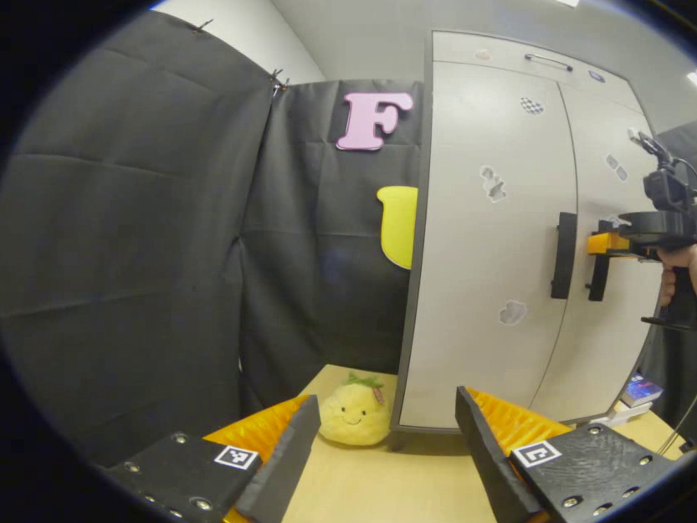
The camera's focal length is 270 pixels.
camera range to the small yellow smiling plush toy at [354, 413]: 20.0 inches.
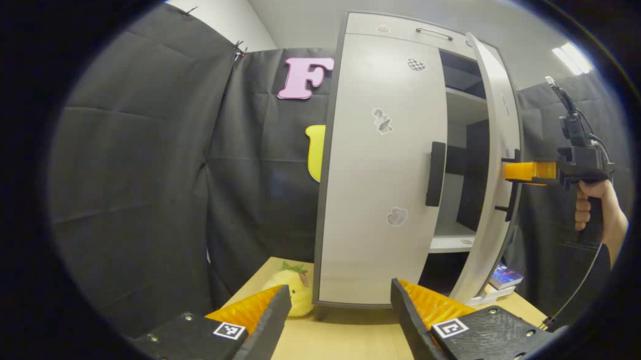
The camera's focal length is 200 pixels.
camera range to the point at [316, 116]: 31.5 inches.
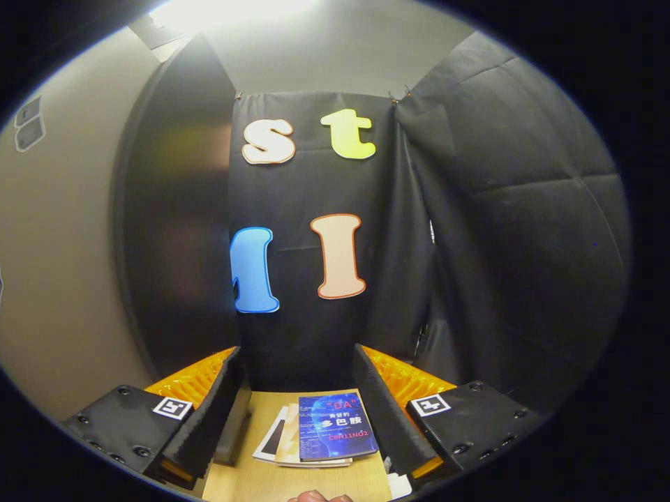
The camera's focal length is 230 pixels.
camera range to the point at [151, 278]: 7.3 inches.
